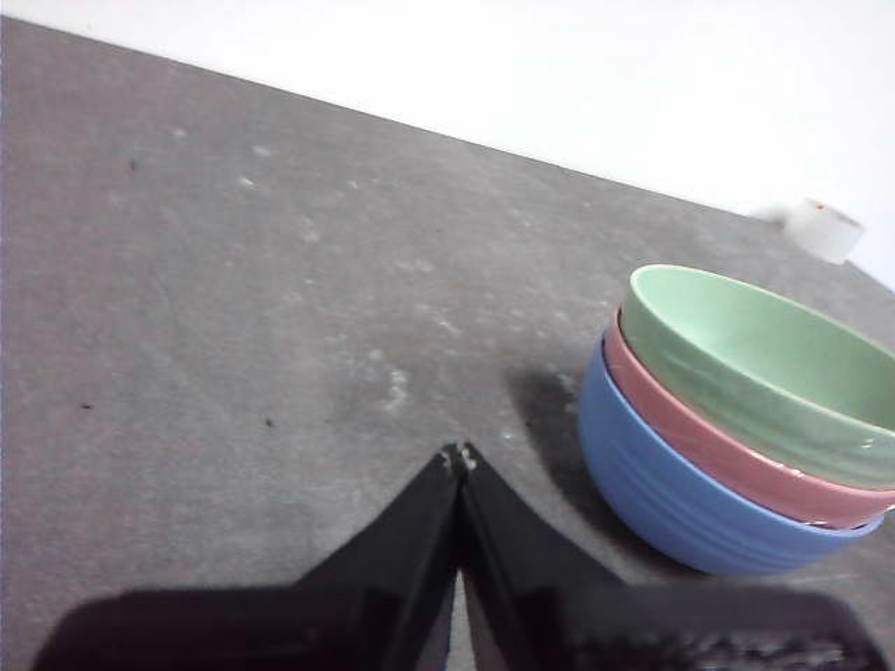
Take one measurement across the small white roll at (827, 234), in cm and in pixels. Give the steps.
Actual size ≈ 11.0 cm
Endpoints: (790, 213), (852, 248)
Size in the image = sqrt((852 - 790)^2 + (248 - 213)^2) = 71 px
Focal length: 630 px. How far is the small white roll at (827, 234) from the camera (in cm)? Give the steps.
Depth = focal length * actual size / size in the image = 630 * 11.0 / 71 = 97.6 cm
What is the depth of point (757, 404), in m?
0.234
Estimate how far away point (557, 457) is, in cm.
35.2
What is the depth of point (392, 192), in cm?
59.1
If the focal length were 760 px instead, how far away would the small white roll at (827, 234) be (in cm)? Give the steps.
Depth = focal length * actual size / size in the image = 760 * 11.0 / 71 = 117.7 cm
